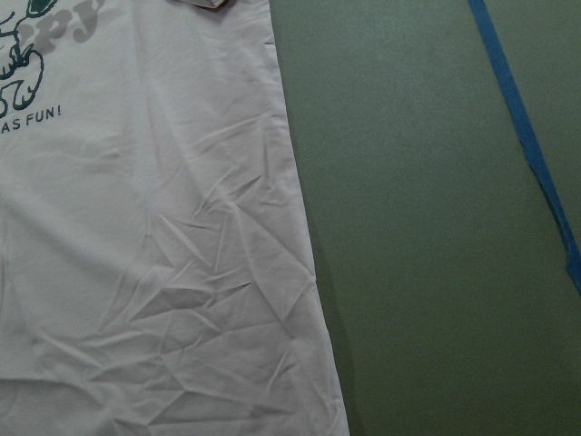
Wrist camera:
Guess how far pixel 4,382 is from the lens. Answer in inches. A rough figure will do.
About 11 inches

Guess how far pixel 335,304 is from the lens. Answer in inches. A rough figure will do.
About 10 inches

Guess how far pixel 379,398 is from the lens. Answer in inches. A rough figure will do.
About 9 inches

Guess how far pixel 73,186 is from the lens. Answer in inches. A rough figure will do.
About 13 inches

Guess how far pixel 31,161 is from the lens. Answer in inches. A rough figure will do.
About 13 inches

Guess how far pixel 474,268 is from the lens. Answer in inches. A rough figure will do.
About 10 inches

